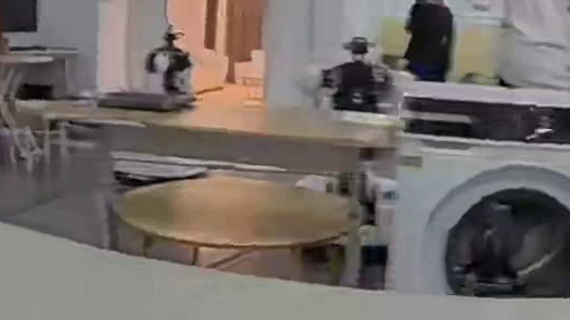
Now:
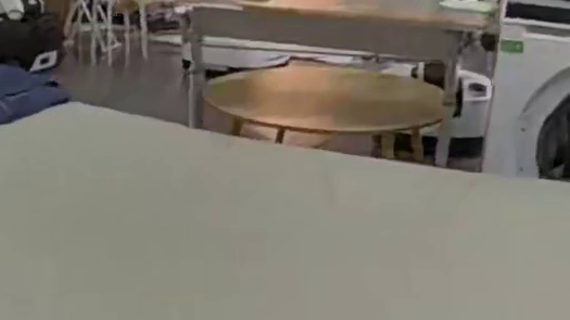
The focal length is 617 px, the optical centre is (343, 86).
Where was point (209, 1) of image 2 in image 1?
[116, 118]
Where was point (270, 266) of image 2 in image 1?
out of view
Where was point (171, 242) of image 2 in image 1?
out of view
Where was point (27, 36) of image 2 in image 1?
out of view
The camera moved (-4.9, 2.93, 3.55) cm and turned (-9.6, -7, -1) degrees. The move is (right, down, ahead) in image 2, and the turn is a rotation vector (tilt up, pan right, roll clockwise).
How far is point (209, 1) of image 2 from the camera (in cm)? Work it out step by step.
In image 1: (116, 118)
Lens distortion: too large to triangulate
Depth by eye ≈ 155.2 cm
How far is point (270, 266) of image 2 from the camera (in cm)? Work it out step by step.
In image 1: out of view, so can't triangulate
Depth by eye ≈ 59.8 cm
